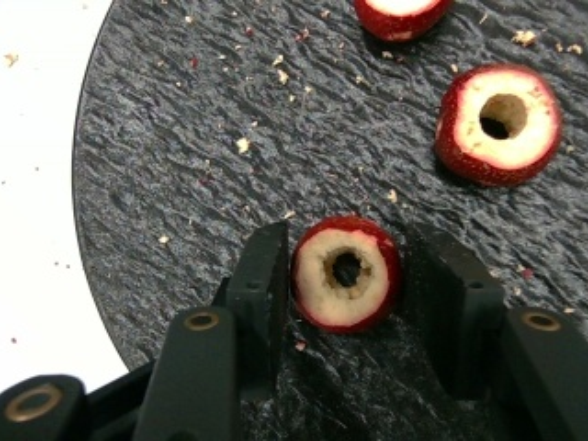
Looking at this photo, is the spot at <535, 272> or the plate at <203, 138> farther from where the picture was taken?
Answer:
Farther: the plate at <203, 138>
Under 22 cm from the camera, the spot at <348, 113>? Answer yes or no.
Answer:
yes
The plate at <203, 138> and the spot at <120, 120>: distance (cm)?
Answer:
roughly 2.7 cm
